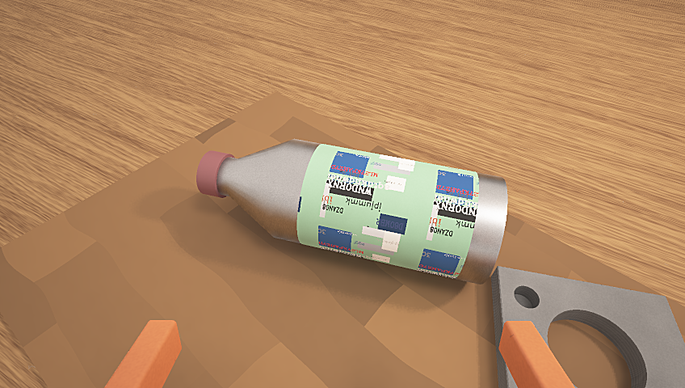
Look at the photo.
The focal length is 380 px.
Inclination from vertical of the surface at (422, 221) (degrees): 44
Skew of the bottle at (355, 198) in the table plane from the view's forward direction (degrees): 77
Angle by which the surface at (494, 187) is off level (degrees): 7
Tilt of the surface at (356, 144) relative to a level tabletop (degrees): 0
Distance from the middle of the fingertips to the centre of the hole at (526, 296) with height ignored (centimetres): 12.4
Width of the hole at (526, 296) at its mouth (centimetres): 1.4
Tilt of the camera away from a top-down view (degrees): 42
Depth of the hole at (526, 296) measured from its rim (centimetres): 1.1
